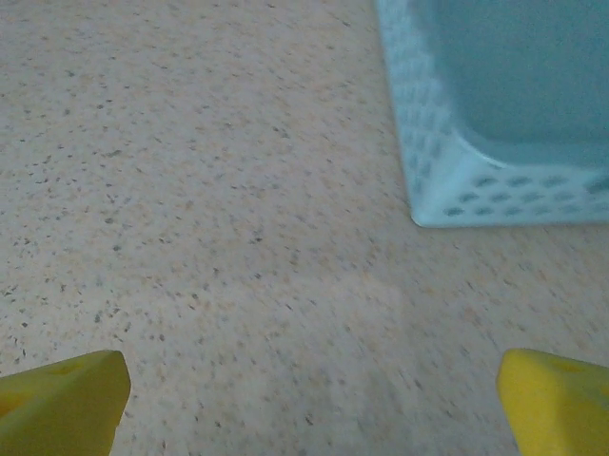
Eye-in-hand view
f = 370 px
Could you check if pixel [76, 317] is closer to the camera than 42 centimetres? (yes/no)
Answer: Yes.
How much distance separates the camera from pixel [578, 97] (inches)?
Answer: 9.3 inches.
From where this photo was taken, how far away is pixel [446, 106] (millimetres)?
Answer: 131 millimetres.
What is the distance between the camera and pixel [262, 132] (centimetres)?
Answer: 22.6 centimetres.
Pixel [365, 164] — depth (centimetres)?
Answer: 21.8 centimetres.
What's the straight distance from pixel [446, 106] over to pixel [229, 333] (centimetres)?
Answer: 13.6 centimetres.
